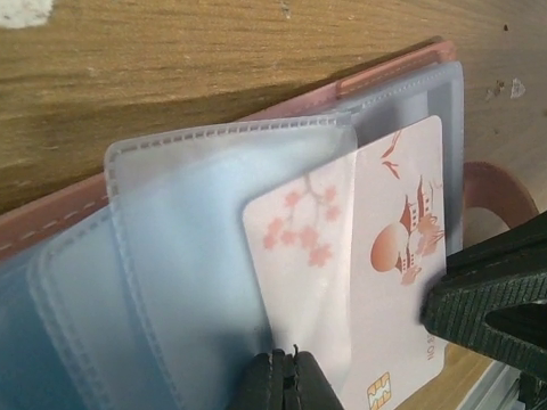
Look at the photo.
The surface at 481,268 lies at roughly 0.119 m from the camera.
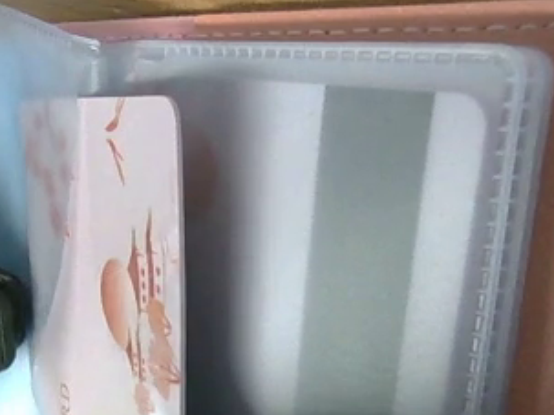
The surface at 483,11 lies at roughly 0.076 m from the camera.
